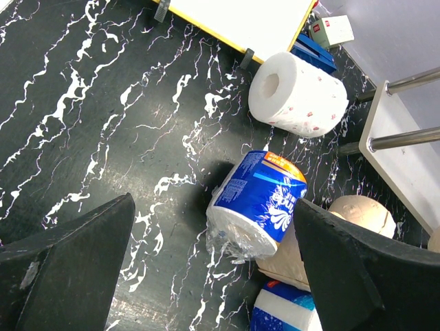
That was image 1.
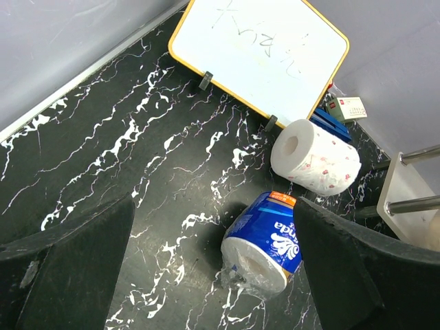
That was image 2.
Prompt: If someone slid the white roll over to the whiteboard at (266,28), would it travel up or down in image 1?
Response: up

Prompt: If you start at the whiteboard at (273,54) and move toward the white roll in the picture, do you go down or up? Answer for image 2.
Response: down

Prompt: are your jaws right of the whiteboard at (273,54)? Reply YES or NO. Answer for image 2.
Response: NO.

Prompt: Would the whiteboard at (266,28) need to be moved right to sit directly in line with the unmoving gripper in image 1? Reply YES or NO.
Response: NO.

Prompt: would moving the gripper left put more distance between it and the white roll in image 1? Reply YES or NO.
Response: YES.

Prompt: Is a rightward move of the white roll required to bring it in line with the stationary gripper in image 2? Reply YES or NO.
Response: NO.

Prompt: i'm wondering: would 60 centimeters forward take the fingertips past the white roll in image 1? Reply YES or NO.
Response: YES.

